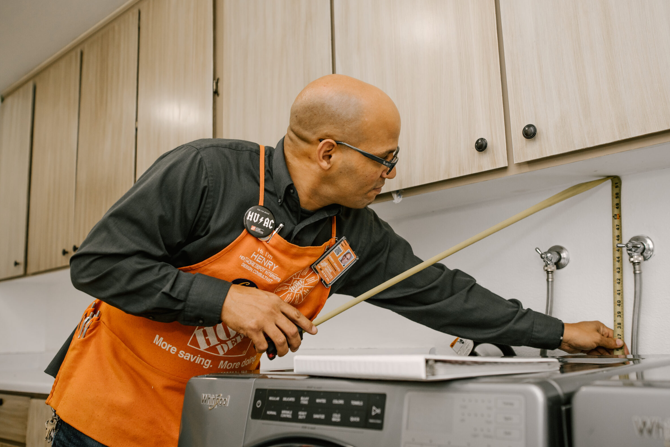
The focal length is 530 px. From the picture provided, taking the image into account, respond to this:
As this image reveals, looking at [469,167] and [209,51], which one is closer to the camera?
[469,167]

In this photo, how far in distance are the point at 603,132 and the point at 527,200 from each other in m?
0.40

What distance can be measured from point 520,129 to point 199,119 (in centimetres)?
105

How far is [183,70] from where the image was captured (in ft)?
5.91

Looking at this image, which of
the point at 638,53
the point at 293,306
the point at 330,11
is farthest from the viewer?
the point at 330,11

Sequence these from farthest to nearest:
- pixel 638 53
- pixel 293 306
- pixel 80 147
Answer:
pixel 80 147, pixel 293 306, pixel 638 53

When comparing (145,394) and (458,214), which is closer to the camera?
(145,394)

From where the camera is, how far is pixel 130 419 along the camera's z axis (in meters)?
0.89

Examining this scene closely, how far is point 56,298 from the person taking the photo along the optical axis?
2901 mm

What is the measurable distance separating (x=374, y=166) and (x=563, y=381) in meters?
0.56

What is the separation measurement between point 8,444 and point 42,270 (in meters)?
0.74

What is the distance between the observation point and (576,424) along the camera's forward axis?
19.1 inches

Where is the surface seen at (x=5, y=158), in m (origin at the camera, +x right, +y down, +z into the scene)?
(-1.73, -0.34, 2.81)

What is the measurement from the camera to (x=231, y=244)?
942mm

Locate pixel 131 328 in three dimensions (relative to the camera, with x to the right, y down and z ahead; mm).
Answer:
(-359, 185, 945)

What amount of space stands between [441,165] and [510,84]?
0.21 meters

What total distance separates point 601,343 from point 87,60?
2276mm

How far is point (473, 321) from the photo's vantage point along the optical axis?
1047mm

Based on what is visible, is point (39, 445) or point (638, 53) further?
point (39, 445)

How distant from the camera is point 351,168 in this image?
0.99m

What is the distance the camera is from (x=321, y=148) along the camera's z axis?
3.26 feet

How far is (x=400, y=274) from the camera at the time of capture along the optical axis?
104 centimetres

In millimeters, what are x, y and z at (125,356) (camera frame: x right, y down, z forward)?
(-365, 231, 935)
